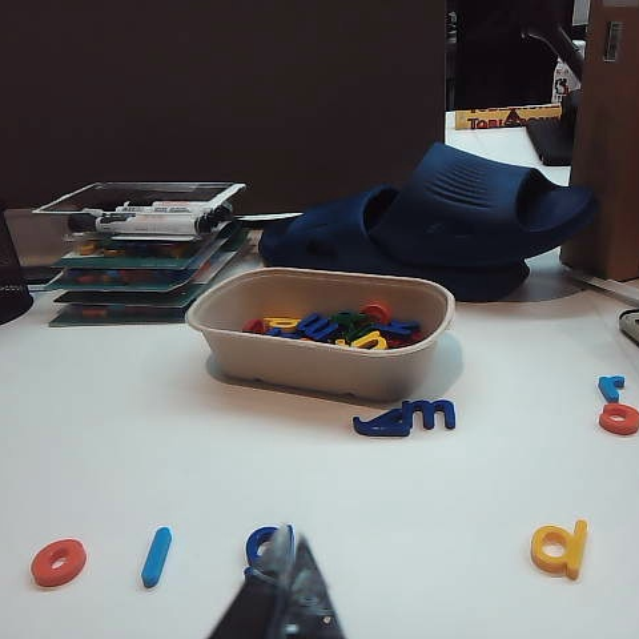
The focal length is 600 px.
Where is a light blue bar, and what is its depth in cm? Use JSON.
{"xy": [156, 557], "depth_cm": 29.6}
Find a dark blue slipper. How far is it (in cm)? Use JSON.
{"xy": [445, 220], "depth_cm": 50.3}
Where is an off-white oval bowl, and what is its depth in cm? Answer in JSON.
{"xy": [317, 344], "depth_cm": 38.4}
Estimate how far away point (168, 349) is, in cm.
49.2
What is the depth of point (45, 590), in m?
0.29
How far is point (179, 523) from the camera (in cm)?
32.2
